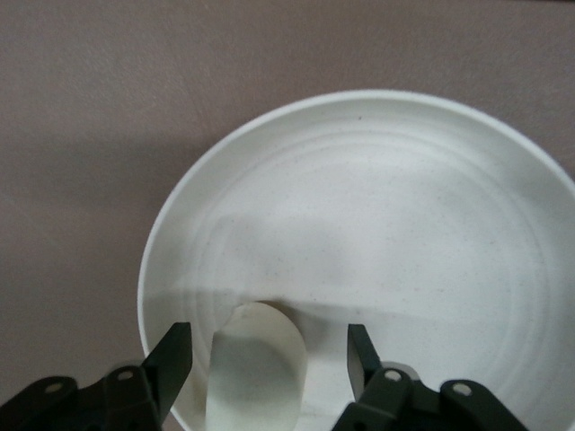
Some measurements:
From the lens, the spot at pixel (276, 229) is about 163 mm away.
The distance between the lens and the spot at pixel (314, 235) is 162 mm.
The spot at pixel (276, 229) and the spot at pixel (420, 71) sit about 92 mm from each other.
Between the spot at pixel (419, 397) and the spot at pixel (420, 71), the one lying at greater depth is the spot at pixel (420, 71).
